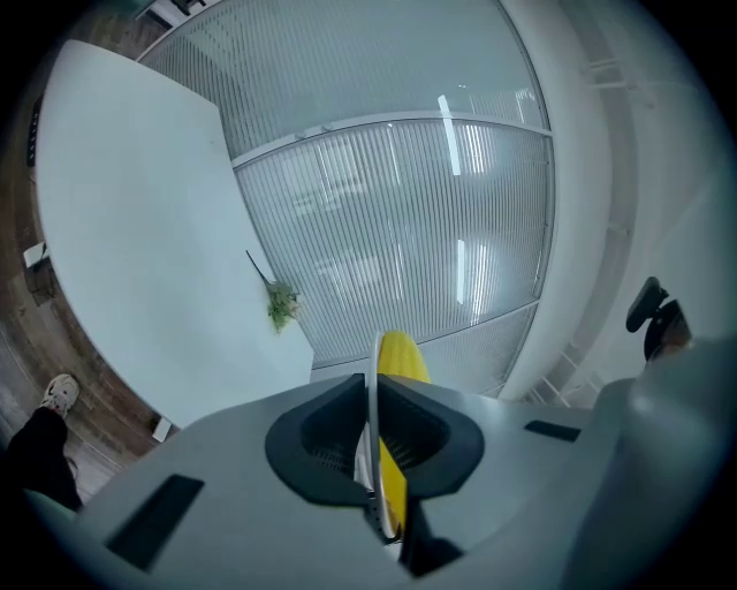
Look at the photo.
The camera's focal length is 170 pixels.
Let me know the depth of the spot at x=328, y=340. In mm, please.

roughly 914mm

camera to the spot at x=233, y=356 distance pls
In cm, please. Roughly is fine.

roughly 36cm

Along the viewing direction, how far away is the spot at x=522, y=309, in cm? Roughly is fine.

roughly 97cm

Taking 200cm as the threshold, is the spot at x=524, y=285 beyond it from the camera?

no

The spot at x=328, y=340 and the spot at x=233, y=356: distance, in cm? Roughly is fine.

roughly 58cm

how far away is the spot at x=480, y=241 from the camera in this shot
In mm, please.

roughly 739mm

